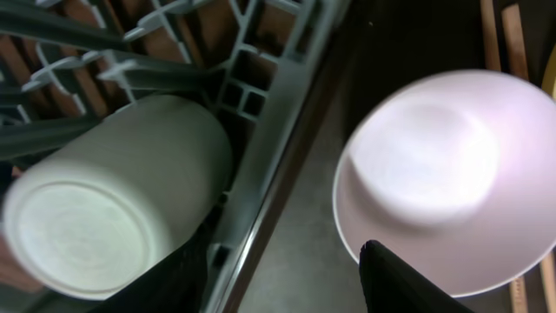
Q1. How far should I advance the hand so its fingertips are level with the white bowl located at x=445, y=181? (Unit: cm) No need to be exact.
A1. 8 centimeters along the approach axis.

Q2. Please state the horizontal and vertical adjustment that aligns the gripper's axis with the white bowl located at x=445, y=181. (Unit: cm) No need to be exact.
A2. The gripper should go 11 centimeters to the right and 2 centimeters down.

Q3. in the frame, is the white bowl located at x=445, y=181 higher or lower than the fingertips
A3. In the frame, the white bowl located at x=445, y=181 appears higher than the fingertips.

